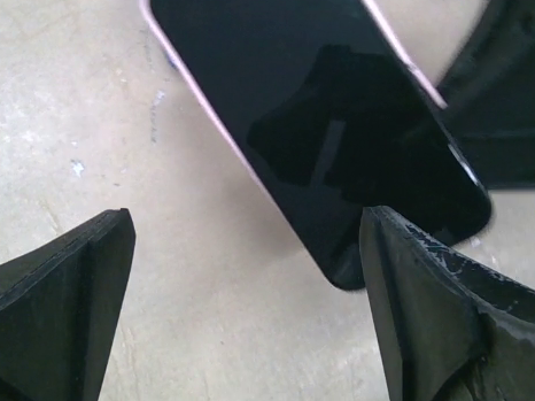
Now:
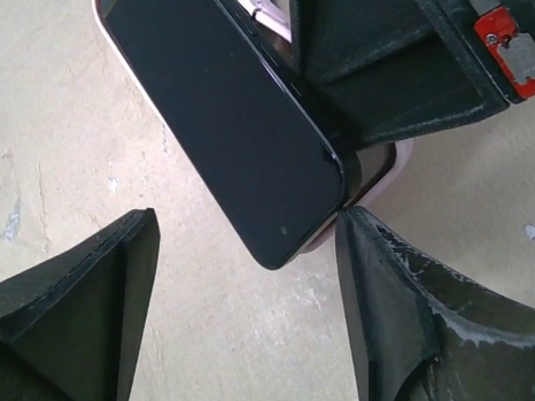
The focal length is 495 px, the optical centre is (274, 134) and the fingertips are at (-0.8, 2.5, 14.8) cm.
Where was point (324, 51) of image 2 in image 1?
[476, 117]
